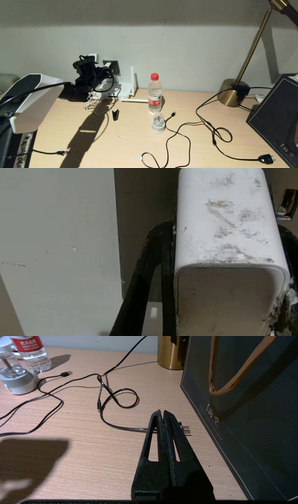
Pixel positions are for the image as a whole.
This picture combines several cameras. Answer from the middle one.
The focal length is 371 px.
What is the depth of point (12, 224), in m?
0.149
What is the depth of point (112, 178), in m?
0.134
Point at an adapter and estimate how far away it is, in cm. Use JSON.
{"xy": [230, 268], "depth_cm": 9.1}
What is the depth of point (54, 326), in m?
0.202
